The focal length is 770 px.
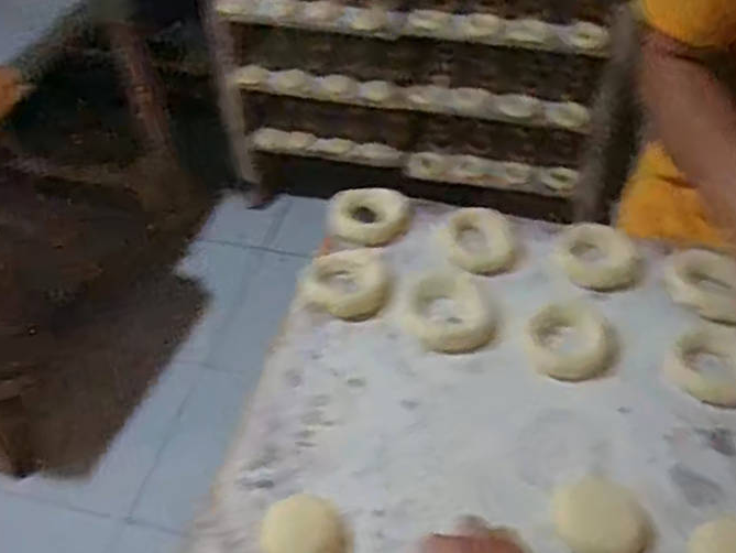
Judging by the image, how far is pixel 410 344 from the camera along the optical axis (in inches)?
25.23

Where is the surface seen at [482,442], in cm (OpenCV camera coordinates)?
(8.7, 12.6, 58.2)

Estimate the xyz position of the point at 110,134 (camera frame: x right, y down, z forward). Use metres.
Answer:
(-0.586, -0.322, 1.766)

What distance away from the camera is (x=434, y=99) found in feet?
6.06

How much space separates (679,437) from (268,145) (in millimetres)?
1571

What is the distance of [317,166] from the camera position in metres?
1.99

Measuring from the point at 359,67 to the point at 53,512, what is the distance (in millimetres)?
1204

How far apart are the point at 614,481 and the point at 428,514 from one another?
0.14 metres

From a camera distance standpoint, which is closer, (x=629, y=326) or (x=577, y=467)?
(x=577, y=467)

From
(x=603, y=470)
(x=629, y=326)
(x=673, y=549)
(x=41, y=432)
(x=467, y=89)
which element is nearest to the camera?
(x=673, y=549)

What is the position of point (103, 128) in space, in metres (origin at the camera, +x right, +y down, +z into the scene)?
(-0.595, -0.334, 1.749)

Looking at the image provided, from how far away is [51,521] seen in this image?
158.7 centimetres

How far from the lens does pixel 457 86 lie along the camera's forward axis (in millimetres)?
1824

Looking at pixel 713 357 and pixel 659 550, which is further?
pixel 713 357

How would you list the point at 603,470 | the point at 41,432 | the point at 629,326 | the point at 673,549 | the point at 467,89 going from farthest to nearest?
the point at 467,89 > the point at 41,432 > the point at 629,326 > the point at 603,470 > the point at 673,549

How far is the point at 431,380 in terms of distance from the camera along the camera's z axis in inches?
24.32

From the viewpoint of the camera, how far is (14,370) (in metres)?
1.61

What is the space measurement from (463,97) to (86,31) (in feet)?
2.83

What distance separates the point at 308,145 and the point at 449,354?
1.43m

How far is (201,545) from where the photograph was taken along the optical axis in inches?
21.30

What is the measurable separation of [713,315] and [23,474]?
1447mm

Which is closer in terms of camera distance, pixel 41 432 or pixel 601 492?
pixel 601 492

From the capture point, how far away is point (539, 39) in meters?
1.67
